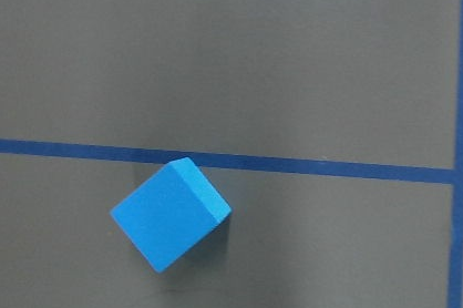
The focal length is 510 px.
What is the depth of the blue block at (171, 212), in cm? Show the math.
Physical size ≈ 4.7 cm
Endpoints: (146, 182), (195, 241)
Size in the image = √((195 - 146)² + (241 - 182)²) = 77 px
Depth = focal length × physical size / size in the image = 510 × 4.7 / 77 = 31.1 cm
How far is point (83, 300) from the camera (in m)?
0.37
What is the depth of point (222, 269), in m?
0.36
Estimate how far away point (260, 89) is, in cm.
36.1
